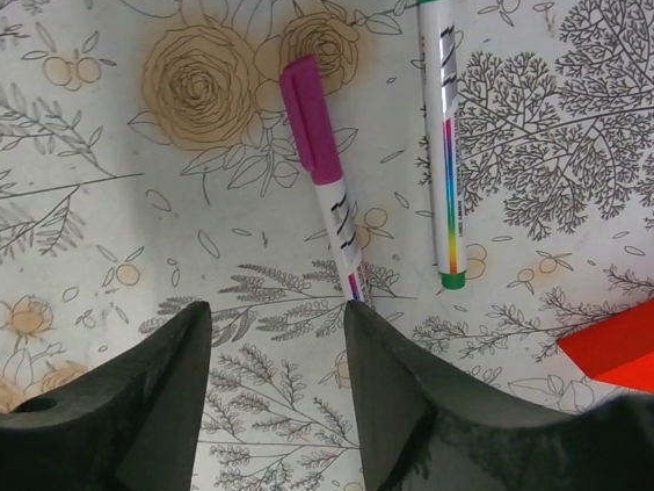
Q1. To put the marker at x=300, y=82 on the opposite side of the green cap at x=453, y=280 in the camera's view, should it be moved right or left?
A1. right

Q2. The arm nudges the marker at x=300, y=82 directly toward the green cap at x=453, y=280. In which image direction does the marker at x=300, y=82 move, right or left?
A2. right

